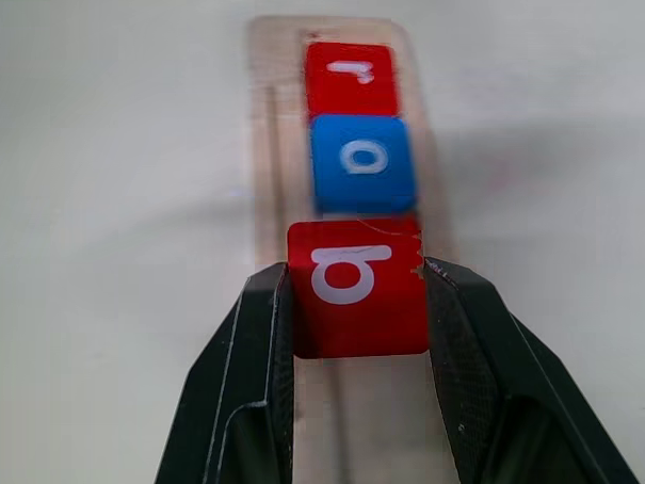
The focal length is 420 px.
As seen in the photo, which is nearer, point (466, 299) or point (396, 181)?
point (466, 299)

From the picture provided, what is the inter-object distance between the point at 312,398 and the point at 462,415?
2.04 inches

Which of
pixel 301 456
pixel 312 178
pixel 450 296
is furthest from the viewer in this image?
pixel 312 178

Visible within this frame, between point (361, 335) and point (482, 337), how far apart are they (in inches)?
1.39

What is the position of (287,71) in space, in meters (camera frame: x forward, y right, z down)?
(0.150, -0.012, -0.060)

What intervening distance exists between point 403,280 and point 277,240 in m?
0.048

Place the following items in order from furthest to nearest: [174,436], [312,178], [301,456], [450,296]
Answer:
[312,178]
[301,456]
[450,296]
[174,436]

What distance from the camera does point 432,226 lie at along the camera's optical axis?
0.137 m

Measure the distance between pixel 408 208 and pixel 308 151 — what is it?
0.038 meters

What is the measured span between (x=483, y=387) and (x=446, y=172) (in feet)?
0.316

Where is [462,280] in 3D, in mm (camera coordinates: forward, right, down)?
(80, 27, 7)

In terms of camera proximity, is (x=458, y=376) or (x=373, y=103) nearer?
(x=458, y=376)

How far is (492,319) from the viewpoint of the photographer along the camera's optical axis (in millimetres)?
69

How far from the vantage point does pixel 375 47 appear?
0.154 meters

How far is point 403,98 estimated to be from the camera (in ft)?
0.506

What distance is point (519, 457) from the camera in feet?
0.201

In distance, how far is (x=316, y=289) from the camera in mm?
97

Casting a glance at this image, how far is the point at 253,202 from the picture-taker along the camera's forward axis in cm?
13.4

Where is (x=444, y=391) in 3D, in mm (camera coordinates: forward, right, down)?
(82, 24, 29)

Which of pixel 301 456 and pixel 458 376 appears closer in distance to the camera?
pixel 458 376

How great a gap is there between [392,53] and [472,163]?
0.166 ft

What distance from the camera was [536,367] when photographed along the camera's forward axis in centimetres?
6.2

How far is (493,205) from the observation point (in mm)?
144
